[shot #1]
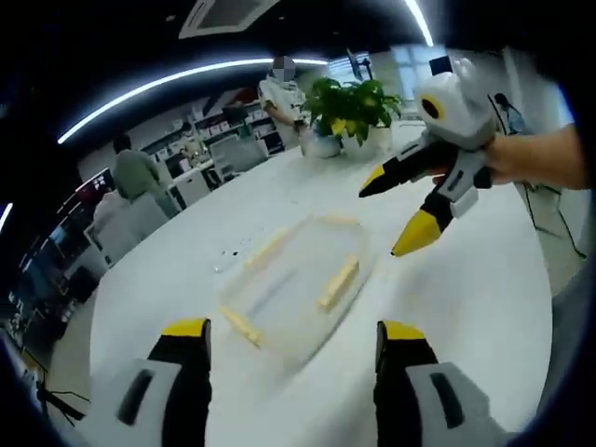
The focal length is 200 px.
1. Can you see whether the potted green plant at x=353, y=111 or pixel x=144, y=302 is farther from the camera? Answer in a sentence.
The potted green plant at x=353, y=111 is deeper.
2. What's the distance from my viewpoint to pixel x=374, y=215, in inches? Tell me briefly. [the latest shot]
14.5 in, roughly.
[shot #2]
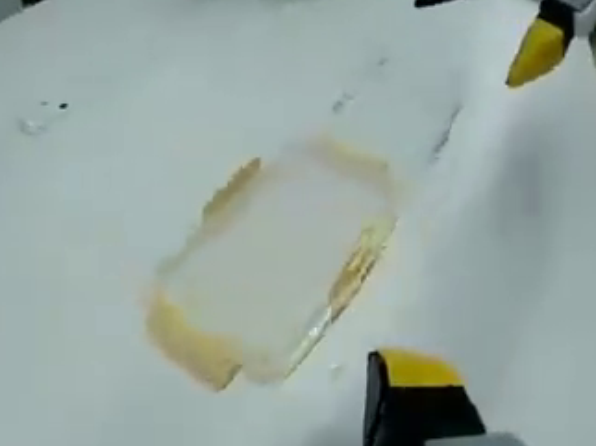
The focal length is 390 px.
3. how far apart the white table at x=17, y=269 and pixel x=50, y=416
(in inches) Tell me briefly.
Roughly 4.9 in.
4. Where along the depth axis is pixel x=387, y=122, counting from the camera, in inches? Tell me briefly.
Somewhere near 13.9 in.
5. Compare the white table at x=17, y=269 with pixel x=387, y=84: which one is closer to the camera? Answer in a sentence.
The white table at x=17, y=269 is closer to the camera.
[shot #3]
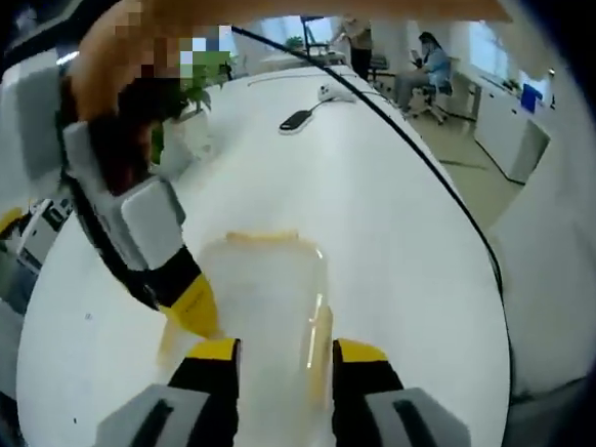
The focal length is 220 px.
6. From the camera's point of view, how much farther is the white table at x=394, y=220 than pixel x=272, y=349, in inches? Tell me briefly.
About 3.1 in.
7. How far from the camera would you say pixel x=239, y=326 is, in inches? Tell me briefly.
Roughly 7.7 in from the viewpoint.
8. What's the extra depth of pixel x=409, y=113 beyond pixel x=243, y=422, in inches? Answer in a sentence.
Pixel x=409, y=113 is farther by 82.9 in.
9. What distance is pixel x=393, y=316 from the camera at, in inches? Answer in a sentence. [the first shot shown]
The camera is 7.7 in from pixel x=393, y=316.
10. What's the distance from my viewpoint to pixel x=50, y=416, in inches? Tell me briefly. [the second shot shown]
Looks like 6.9 in.
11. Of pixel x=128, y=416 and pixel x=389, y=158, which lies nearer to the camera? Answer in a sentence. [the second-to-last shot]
Pretty sure it's pixel x=128, y=416.
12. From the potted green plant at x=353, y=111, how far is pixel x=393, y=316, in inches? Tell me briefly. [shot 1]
approx 23.4 in
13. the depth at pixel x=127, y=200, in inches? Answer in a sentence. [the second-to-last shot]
I'd say 11.2 in.
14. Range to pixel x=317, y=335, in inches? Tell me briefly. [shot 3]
Around 7.1 in.
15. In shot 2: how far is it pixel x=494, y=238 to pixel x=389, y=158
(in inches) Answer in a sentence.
The distance is about 4.4 in.
